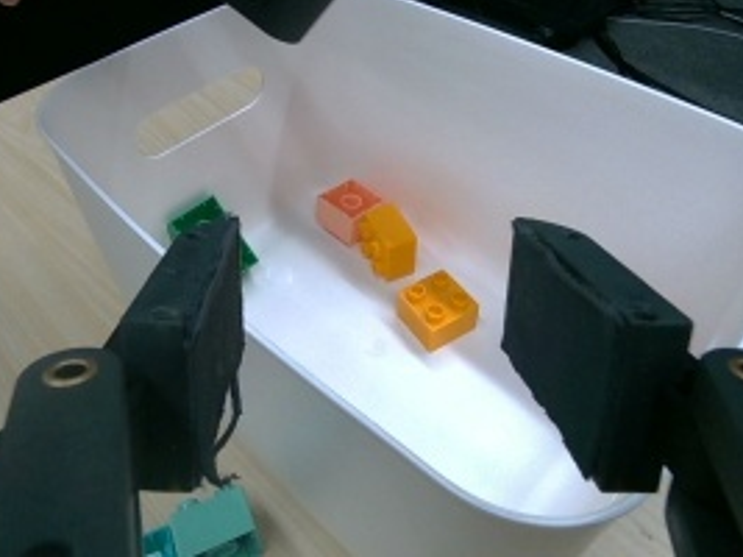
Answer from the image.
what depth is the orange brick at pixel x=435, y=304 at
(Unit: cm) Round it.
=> 32 centimeters.
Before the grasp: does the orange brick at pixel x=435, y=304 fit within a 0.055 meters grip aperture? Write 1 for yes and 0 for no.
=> 1
